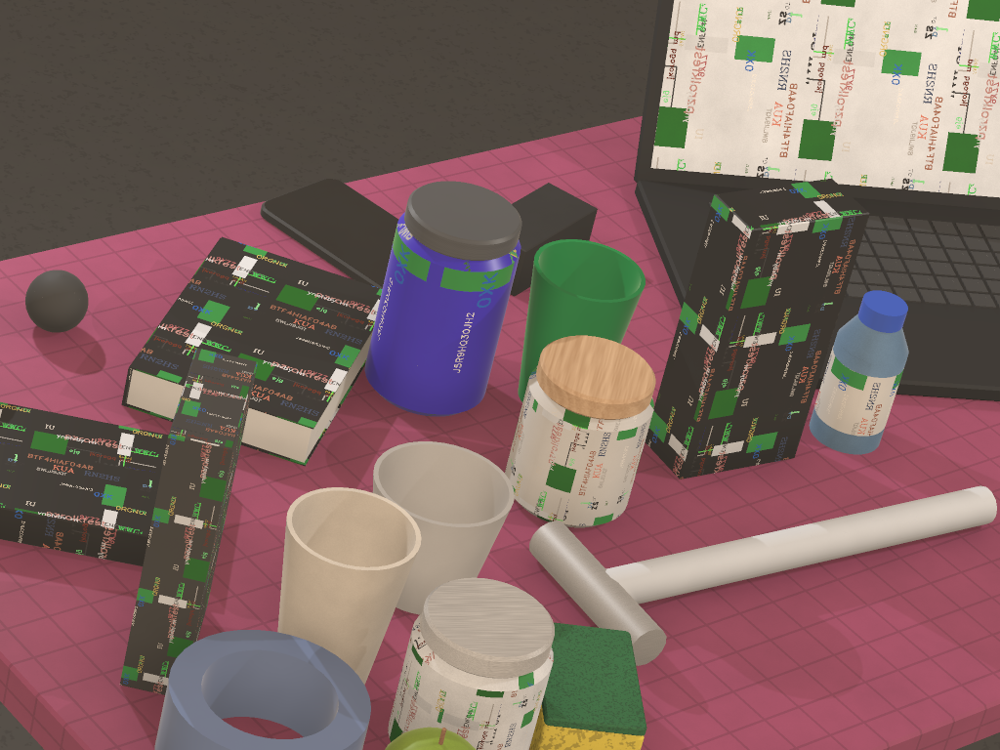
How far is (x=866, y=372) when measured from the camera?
238.2 cm

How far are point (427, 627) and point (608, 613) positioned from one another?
0.20 metres

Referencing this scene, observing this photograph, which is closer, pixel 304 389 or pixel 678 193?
pixel 304 389

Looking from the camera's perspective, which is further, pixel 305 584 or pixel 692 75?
pixel 692 75

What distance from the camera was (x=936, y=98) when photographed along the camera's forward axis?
8.785ft

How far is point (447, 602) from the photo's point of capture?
202.9 cm

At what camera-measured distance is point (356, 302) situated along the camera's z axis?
7.837 ft

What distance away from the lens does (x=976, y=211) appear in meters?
2.70

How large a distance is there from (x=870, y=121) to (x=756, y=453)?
391 millimetres

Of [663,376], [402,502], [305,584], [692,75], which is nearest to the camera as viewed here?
[305,584]

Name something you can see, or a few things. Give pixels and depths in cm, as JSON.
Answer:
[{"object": "sponge", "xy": [591, 692], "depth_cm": 208.0}, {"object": "hammer", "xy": [739, 559], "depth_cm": 225.0}]

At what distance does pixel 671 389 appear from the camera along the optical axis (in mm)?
2342

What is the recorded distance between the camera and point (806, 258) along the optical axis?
2288 mm

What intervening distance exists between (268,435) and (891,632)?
402mm

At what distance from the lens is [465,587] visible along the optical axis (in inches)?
80.46

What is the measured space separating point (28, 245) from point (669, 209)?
1437 mm

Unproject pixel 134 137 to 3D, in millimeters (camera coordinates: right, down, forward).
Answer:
(-412, -268, 4139)

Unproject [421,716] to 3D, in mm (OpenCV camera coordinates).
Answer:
(-43, 188, 2027)
